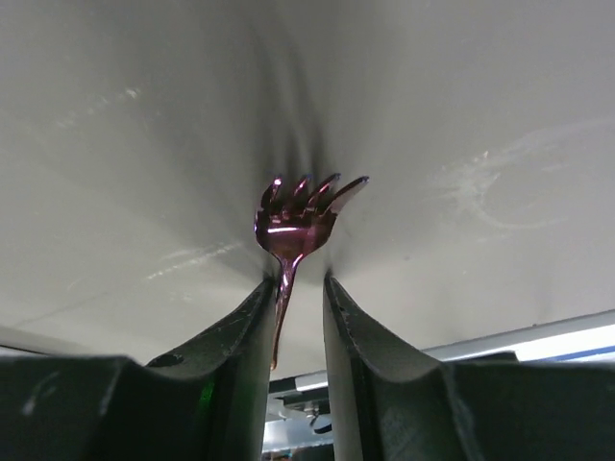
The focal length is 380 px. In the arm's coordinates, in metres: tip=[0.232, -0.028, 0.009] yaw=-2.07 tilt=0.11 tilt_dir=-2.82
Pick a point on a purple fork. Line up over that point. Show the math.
Purple fork: pixel (293, 225)
Spot straight below the gripper: (297, 283)
Offset right in the picture ~ -0.002 m
Offset up in the picture ~ 0.045 m
Picture right, in the arm's axes = (cos(yaw), sin(yaw)) = (cos(-2.07), sin(-2.07)) = (-0.479, -0.878)
Picture up, in the arm's axes = (-sin(yaw), cos(yaw)) = (0.878, -0.479)
Move = offset right * picture right + offset up * picture up = -0.002 * (-0.479, -0.878) + 0.045 * (0.878, -0.479) = (0.040, -0.020) m
Target = tip + move = (0.232, -0.028) + (0.040, -0.020) = (0.272, -0.048) m
Length of the move = sqrt(0.040**2 + (-0.020)**2) = 0.045 m
Already lined up (within 0.02 m)? 0.045 >= 0.02, so no
